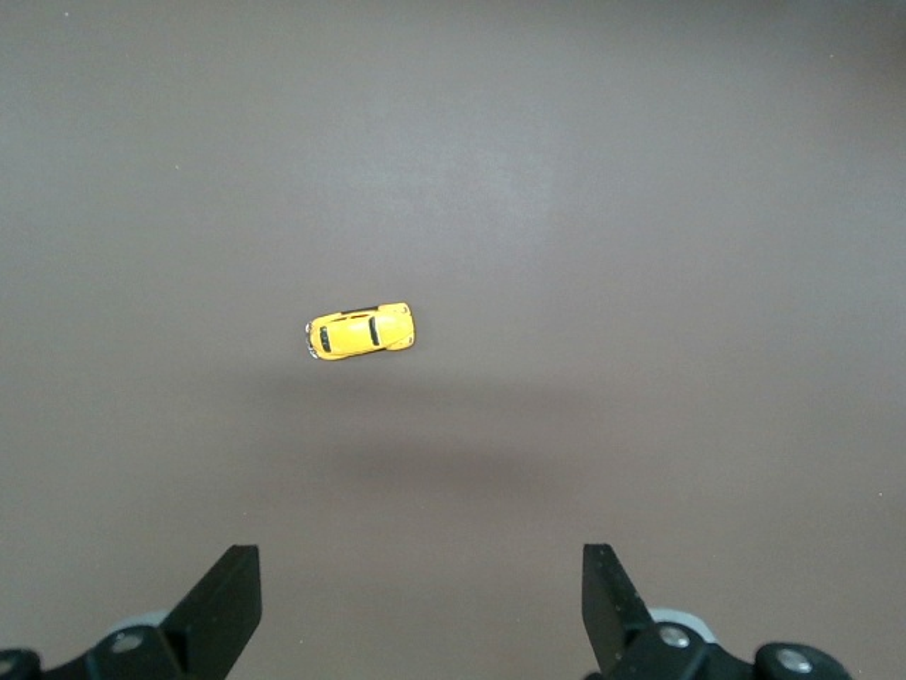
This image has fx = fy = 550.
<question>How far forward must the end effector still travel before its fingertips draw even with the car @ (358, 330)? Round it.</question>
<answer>38 cm</answer>
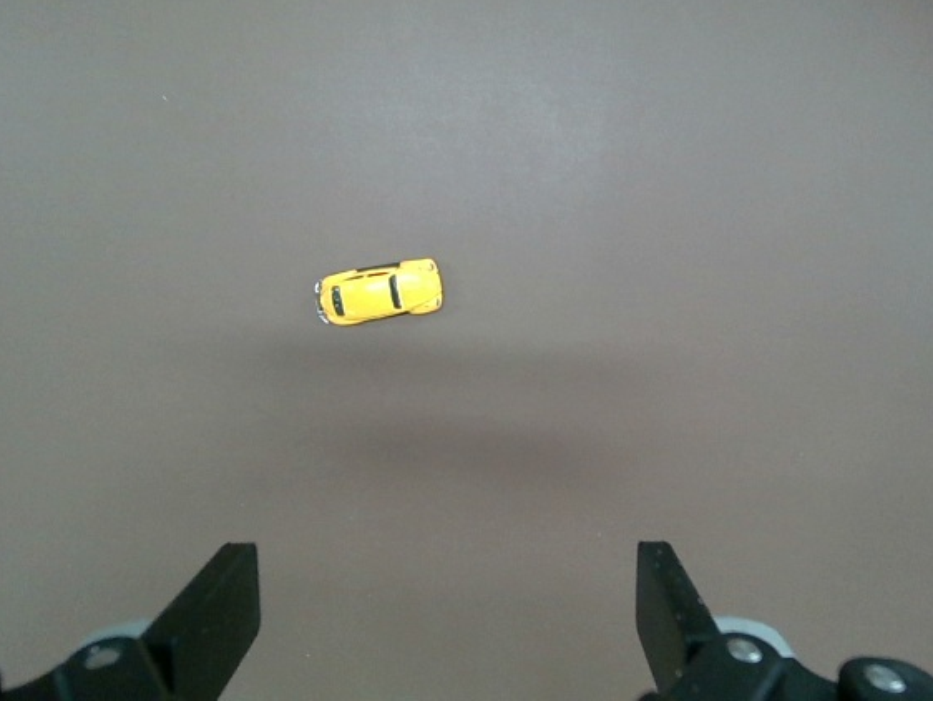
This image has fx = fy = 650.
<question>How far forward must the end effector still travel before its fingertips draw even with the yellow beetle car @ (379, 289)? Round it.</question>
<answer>38 cm</answer>
